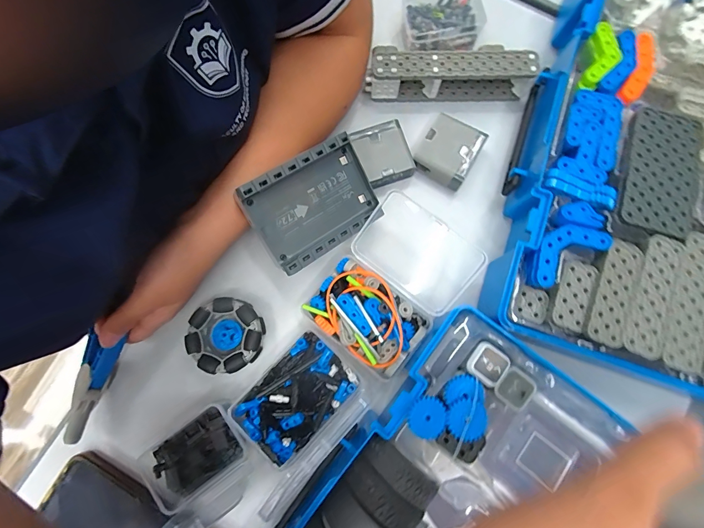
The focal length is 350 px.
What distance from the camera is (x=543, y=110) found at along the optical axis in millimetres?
307

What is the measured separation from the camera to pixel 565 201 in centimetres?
26.3

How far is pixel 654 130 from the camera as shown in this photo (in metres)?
0.274

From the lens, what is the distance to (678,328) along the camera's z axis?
0.242 meters

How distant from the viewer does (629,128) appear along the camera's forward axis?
0.277 metres

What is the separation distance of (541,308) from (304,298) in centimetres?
19.5

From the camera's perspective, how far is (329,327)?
0.289 metres

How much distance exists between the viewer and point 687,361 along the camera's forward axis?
238 millimetres

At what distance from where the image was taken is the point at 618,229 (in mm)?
258

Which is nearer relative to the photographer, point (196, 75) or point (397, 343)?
point (196, 75)

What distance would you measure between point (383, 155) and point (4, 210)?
0.253 m

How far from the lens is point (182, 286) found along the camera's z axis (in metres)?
0.268

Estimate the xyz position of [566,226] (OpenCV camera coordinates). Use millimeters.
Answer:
(159, -28, 260)

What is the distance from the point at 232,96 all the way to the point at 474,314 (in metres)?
0.228

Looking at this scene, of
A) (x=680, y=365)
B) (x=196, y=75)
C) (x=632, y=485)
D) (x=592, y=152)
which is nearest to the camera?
(x=632, y=485)

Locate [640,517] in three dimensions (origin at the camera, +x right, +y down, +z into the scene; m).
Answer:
(0.088, 0.077, 0.106)

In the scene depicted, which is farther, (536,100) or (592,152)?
(536,100)

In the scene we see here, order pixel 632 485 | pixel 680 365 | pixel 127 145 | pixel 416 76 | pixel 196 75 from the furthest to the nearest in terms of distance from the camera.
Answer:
1. pixel 416 76
2. pixel 680 365
3. pixel 196 75
4. pixel 127 145
5. pixel 632 485

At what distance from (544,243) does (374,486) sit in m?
0.206

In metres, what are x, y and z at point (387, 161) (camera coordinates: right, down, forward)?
(0.031, -0.092, 0.312)

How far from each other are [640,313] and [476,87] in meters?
0.247

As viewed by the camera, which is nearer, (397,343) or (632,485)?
(632,485)

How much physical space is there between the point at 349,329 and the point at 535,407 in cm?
16.6
